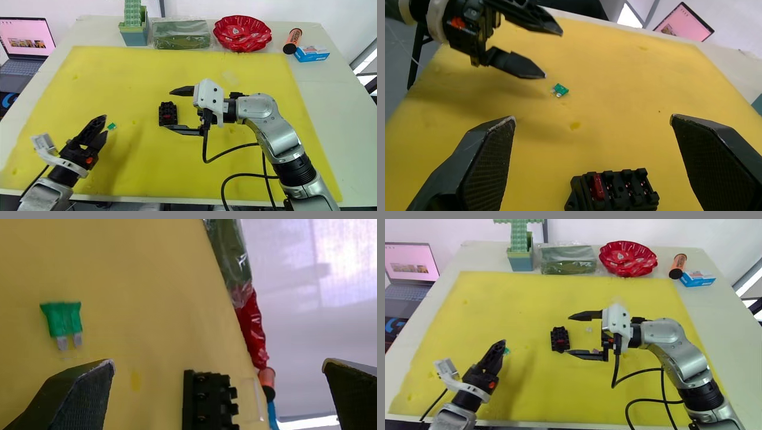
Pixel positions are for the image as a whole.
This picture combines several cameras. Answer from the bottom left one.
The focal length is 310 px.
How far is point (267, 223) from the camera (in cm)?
85.2
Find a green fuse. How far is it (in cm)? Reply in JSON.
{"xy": [63, 321], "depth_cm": 11.9}
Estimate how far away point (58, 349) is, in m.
0.115
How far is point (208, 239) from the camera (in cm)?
43.2
